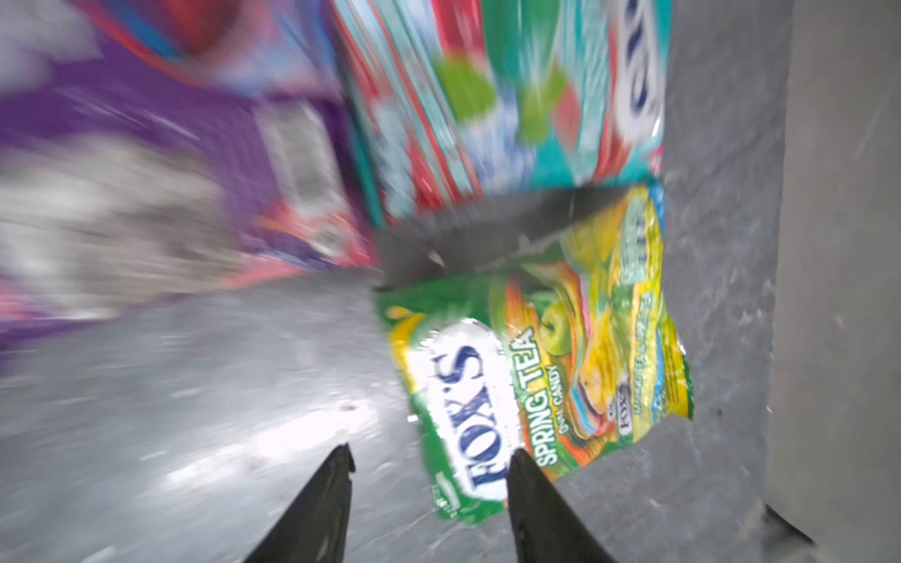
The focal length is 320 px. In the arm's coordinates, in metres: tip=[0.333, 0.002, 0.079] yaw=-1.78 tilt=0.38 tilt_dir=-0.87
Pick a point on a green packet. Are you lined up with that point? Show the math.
Green packet: pixel (539, 354)
Spot straight below the gripper: (416, 401)
Gap right in the image ≈ 0.055 m
Gap up in the image ≈ 0.014 m
Image right, in the arm's axes = (cos(yaw), sin(yaw)) = (cos(-1.78), sin(-1.78)) = (-0.208, -0.978)
Image up, in the arm's axes = (-sin(yaw), cos(yaw)) = (0.978, -0.208)
Move = gap right × image right + gap up × image up = 0.055 × (-0.208, -0.978) + 0.014 × (0.978, -0.208) = (0.002, -0.057) m
Target = tip + move = (0.333, 0.002) + (0.002, -0.057) = (0.335, -0.055) m
Distance to move = √(0.002² + (-0.057)²) = 0.057 m
Lined up (within 0.02 m)? 0.057 ≥ 0.02, so no
